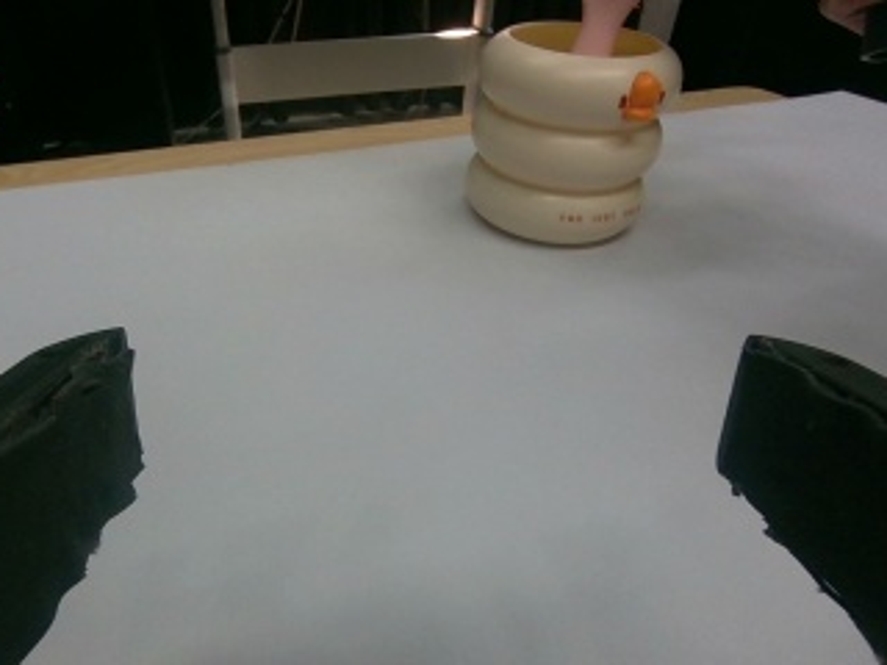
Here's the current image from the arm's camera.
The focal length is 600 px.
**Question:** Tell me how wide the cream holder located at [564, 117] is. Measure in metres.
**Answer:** 0.094 m, roughly.

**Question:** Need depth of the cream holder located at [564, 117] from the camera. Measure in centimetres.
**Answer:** Maybe 29.2 cm.

